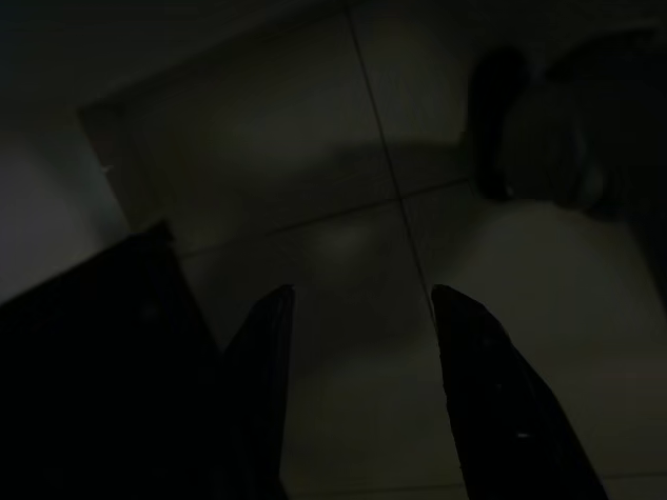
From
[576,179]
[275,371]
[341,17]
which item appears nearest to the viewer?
[275,371]

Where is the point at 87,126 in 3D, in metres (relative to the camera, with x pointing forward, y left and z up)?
(0.551, 0.323, 0.162)

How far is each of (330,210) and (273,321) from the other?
20.20 inches

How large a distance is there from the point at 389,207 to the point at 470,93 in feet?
0.573

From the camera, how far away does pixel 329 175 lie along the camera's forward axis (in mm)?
579

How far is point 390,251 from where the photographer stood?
60.1 centimetres

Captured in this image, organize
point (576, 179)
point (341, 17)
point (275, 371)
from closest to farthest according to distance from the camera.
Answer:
point (275, 371)
point (576, 179)
point (341, 17)

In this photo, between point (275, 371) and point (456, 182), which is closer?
point (275, 371)

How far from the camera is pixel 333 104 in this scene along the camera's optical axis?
544 millimetres

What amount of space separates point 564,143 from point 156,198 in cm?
54.0

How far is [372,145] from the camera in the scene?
555 millimetres

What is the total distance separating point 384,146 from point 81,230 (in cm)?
44.0

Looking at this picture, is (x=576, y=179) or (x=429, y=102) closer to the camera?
(x=576, y=179)

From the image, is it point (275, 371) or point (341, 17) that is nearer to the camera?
point (275, 371)

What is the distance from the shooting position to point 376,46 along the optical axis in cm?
51.0

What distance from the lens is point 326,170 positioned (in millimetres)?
577

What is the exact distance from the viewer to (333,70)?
52.7 centimetres

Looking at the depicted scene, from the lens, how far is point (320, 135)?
1.841 feet

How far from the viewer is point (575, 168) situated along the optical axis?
0.223 metres

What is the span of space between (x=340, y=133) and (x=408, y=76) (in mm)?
109

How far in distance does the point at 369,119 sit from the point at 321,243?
0.610 ft

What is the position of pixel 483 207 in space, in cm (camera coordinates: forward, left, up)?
(55.4, -19.7, 5.5)

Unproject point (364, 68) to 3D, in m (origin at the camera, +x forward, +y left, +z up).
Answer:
(0.521, -0.038, 0.225)
